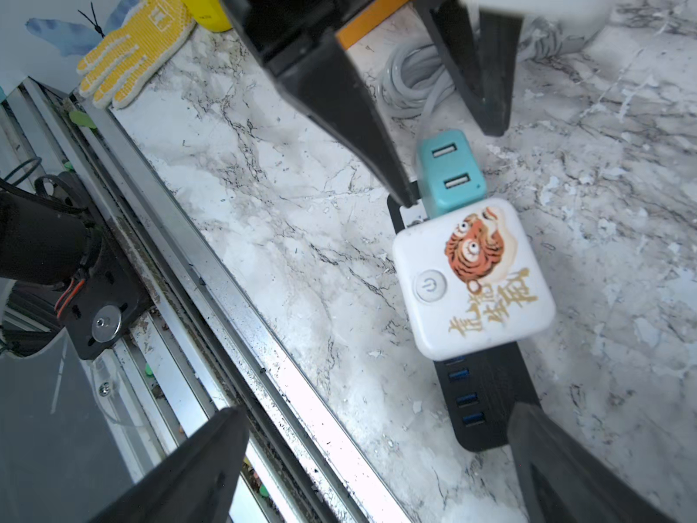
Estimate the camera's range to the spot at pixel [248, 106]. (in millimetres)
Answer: 310 mm
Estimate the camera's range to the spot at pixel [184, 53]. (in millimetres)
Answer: 362 mm
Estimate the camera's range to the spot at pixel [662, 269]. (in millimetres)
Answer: 172 mm
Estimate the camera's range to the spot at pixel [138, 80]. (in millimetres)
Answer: 361 mm
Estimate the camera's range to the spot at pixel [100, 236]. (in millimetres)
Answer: 297 mm
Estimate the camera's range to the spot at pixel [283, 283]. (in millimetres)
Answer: 248 mm
